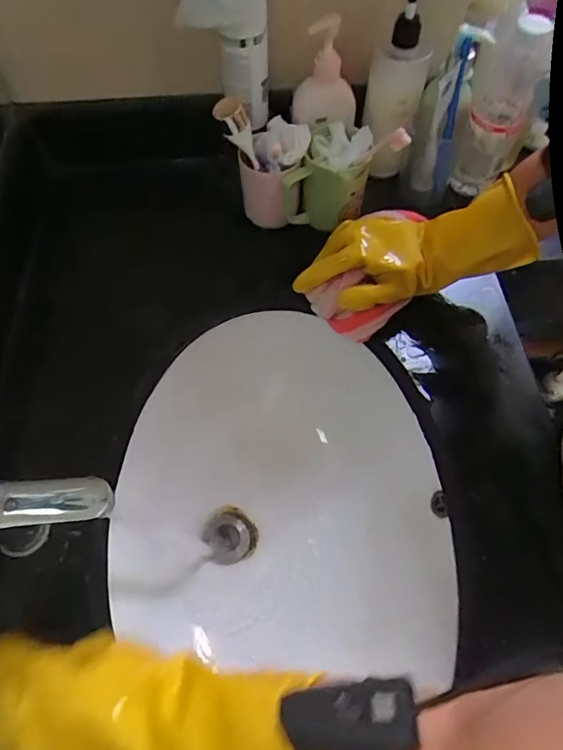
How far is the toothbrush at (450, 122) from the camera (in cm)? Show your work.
Opposite edges: (467, 34), (434, 192)
Real span parallel to the image plane ≈ 19.8 cm
Span in the image = √((467 − 434)² + (192 − 34)²) = 161 px
Focal length ≈ 480 px
Depth = focal length × real span / span in the image = 480 × 19.8 / 161 = 59.0 cm
